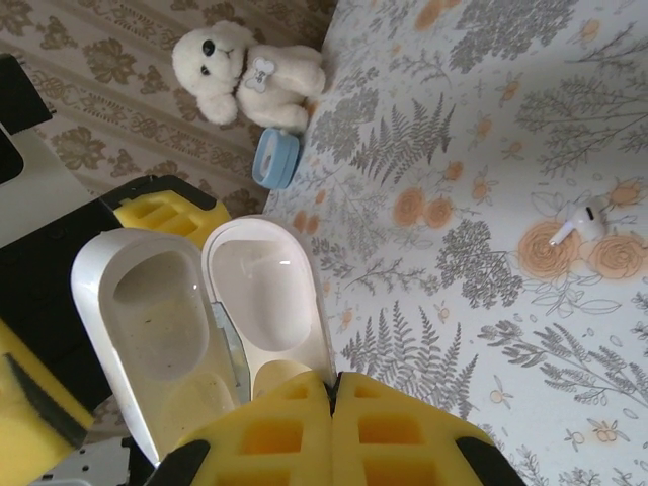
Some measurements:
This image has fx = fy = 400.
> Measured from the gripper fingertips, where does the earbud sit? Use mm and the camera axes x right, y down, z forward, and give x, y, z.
(154, -49, 141)
